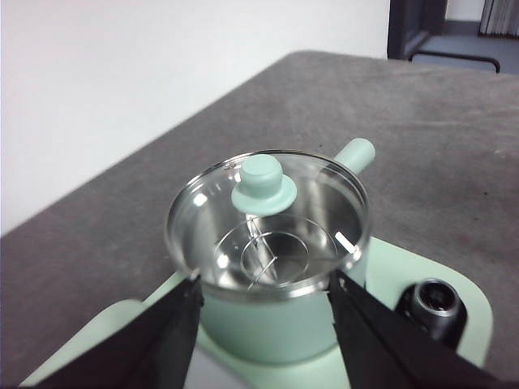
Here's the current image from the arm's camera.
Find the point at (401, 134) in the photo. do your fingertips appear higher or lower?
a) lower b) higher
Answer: a)
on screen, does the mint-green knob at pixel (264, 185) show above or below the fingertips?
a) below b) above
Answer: b)
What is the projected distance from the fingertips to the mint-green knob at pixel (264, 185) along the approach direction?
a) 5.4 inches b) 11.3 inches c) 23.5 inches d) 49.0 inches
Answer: a)
